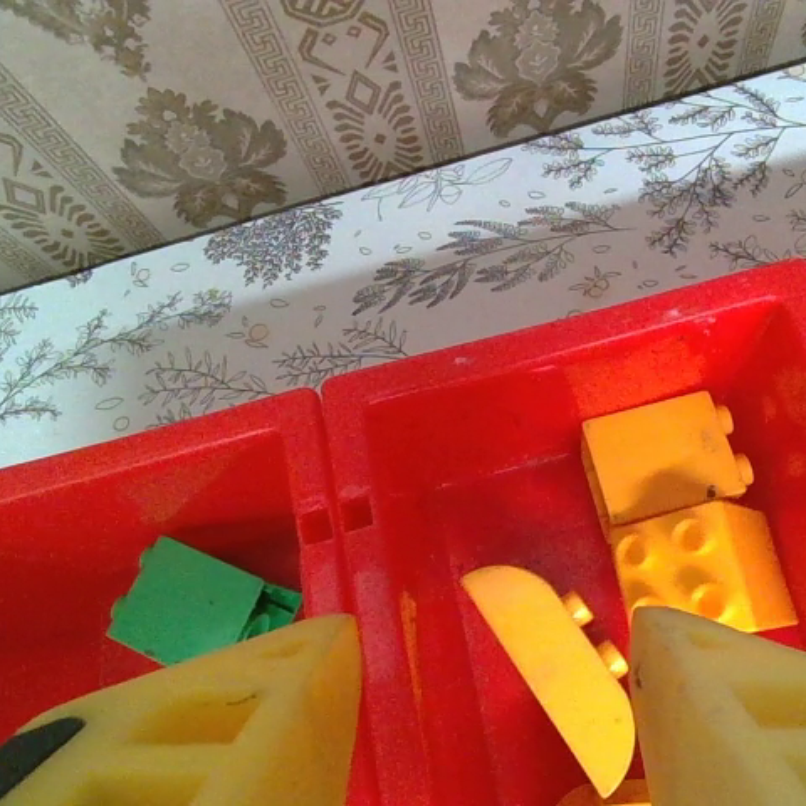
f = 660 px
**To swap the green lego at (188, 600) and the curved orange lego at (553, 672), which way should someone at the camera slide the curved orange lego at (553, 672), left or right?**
Left.

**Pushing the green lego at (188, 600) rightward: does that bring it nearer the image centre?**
Yes.

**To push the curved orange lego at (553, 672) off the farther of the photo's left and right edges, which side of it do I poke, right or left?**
Right.

